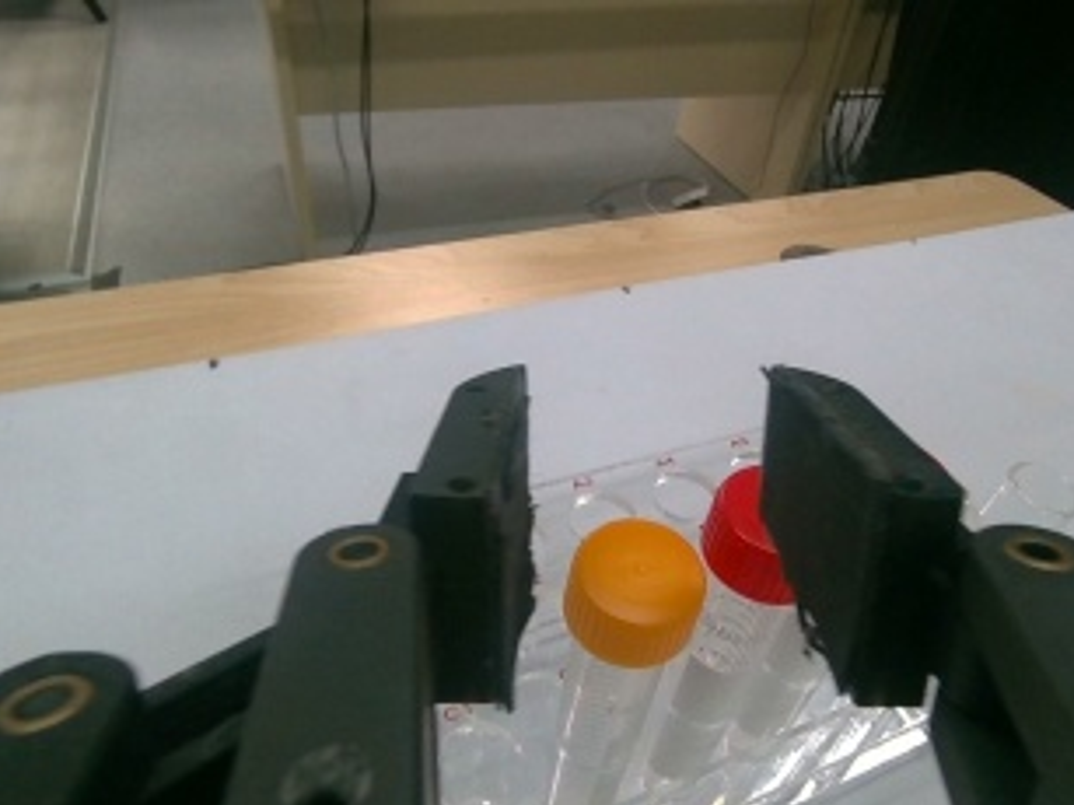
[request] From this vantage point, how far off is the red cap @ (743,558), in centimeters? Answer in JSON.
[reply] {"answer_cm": 9.9}
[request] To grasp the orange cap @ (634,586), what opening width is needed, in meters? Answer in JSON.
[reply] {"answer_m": 0.016}
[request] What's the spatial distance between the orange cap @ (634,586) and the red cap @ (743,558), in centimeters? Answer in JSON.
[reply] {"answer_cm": 1.5}
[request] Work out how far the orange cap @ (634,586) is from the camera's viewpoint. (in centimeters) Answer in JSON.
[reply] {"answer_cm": 9.6}
